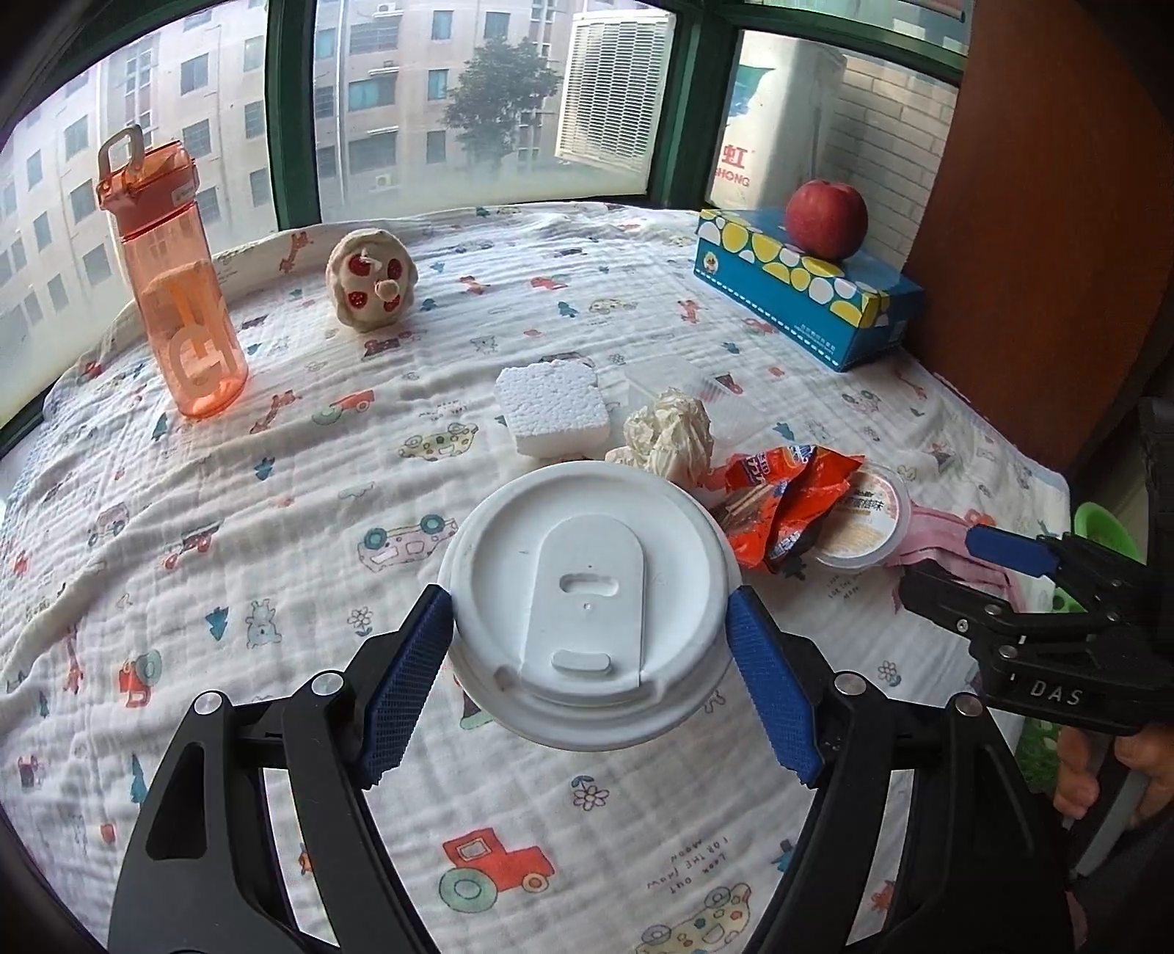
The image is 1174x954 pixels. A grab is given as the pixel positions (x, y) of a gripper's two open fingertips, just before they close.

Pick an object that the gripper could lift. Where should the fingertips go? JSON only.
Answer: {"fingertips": [[482, 426], [614, 408]]}

